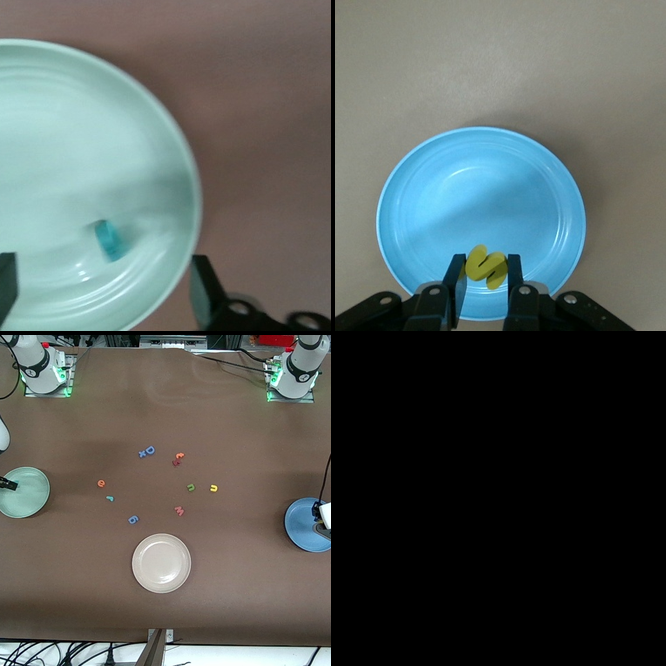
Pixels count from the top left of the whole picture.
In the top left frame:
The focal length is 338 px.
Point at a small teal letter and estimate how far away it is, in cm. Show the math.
Location: (108, 240)
Edge pixels: (97, 221), (120, 256)
Apparent size = √((120 - 97)² + (256 - 221)²) = 42 px
True size ≈ 2.7 cm
Distance = focal length · true size / apparent size = 338 · 2.7 / 42 = 21.7 cm
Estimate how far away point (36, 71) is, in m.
0.18
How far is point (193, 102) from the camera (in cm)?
20.2
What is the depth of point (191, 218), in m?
0.20
